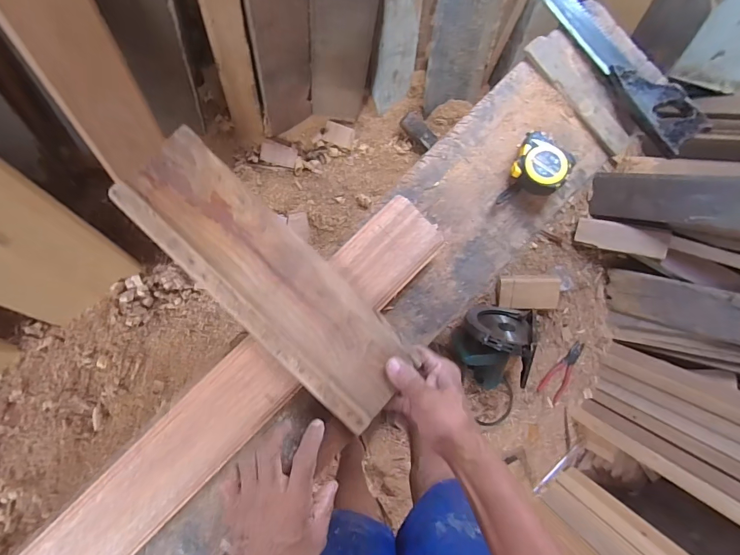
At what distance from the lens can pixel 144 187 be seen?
0.461 m

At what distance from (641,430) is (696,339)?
0.280 m

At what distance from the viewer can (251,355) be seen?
1.536 ft

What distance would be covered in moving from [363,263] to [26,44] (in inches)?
18.54

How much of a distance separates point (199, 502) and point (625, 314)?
117.1cm

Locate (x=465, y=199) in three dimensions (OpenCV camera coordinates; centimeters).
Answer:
(13.0, -10.6, 54.2)

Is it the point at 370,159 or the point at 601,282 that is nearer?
the point at 370,159

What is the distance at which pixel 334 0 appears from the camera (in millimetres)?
682

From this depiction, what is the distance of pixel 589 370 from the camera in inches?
47.10

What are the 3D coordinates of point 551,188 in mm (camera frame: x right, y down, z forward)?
(233, -114, 513)

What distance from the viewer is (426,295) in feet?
1.741

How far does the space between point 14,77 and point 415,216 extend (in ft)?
2.018

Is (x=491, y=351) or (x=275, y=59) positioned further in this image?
(x=491, y=351)

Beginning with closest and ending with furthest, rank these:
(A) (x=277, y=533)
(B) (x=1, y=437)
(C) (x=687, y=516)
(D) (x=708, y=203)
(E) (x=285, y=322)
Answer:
(A) (x=277, y=533) → (E) (x=285, y=322) → (B) (x=1, y=437) → (D) (x=708, y=203) → (C) (x=687, y=516)

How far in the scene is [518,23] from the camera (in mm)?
842

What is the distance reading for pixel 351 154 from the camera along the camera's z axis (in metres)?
0.977

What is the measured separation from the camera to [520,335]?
1037mm

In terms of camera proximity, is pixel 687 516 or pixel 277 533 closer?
pixel 277 533

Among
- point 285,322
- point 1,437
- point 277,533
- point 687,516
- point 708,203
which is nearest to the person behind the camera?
point 277,533

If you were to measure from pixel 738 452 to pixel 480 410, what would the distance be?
576 mm

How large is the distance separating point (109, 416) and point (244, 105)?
679 millimetres

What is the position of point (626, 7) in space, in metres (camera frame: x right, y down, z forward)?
(0.520, -0.547, 0.810)

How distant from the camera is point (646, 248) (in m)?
1.083
